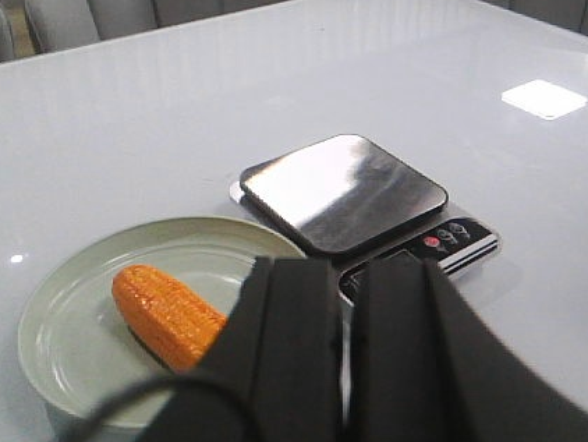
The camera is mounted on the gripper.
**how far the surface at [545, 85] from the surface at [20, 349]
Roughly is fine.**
0.65 m

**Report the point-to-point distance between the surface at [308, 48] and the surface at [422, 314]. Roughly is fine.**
I'd say 0.86 m.

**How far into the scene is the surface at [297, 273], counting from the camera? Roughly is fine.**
The camera is 0.11 m from the surface at [297, 273].

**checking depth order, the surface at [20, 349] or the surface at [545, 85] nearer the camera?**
That's the surface at [20, 349].

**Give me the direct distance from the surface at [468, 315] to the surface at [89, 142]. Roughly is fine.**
That's roughly 0.68 m.

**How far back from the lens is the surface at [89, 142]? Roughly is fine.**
Roughly 0.72 m.

